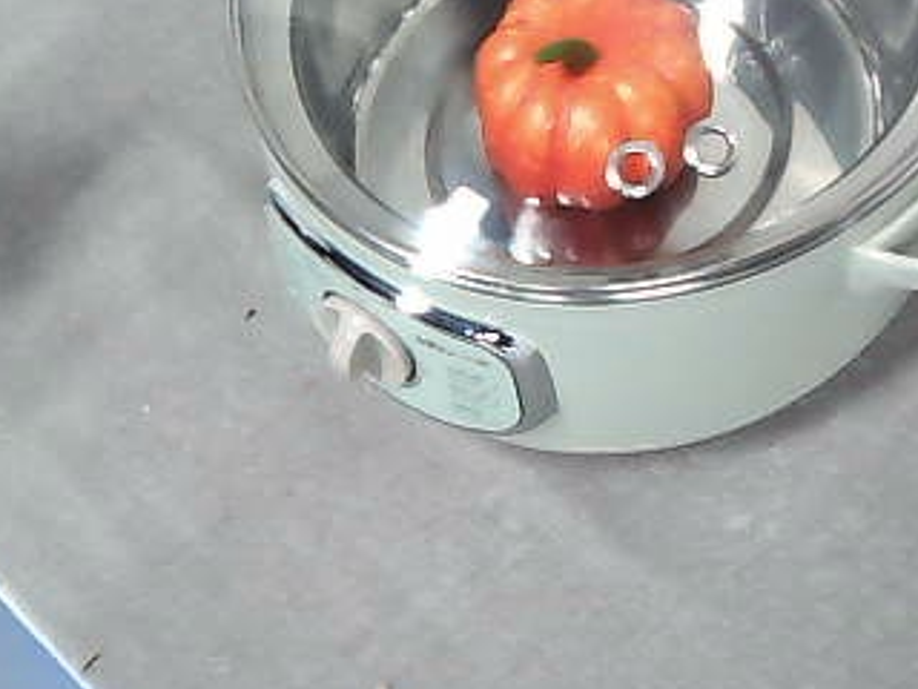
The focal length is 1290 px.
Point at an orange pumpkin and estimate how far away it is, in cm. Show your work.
Location: (592, 87)
Edges: (474, 104), (709, 87)
Apparent span = sqrt((709 - 474)**2 + (104 - 87)**2) = 236 px
Actual span ~ 7.9 cm
Depth = focal length * actual span / apparent span = 1290 * 7.9 / 236 = 43.2 cm
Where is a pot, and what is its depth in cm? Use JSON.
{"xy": [678, 357], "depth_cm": 39.6}
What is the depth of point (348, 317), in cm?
42.0
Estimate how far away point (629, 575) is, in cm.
47.5
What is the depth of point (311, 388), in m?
0.526
